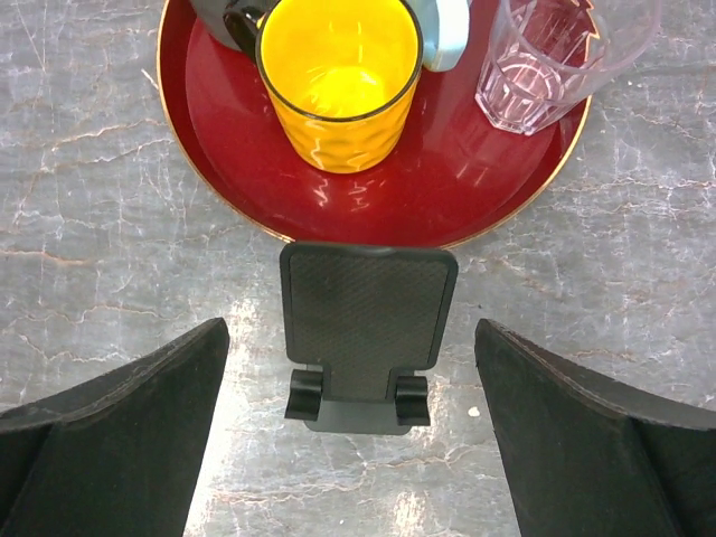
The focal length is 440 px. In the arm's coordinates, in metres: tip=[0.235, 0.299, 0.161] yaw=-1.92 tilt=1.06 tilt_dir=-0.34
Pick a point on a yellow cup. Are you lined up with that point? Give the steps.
Yellow cup: at (339, 62)
Where the gripper would land if lowered vertically: (353, 335)
Error right in the picture ~ -0.010 m
Error up in the picture ~ 0.185 m
Picture right, in the arm's axes = (cos(yaw), sin(yaw)) = (cos(-1.92), sin(-1.92)) = (-0.342, -0.940)
Picture up, in the arm's axes = (-sin(yaw), cos(yaw)) = (0.940, -0.342)
Move = error right * picture right + error up * picture up = -0.010 * (-0.342, -0.940) + 0.185 * (0.940, -0.342) = (0.177, -0.054) m
New position = tip + move = (0.235, 0.299) + (0.177, -0.054) = (0.412, 0.245) m
Distance to move = sqrt(0.177**2 + (-0.054)**2) = 0.185 m
Lined up (within 0.02 m)? 0.185 >= 0.02, so no
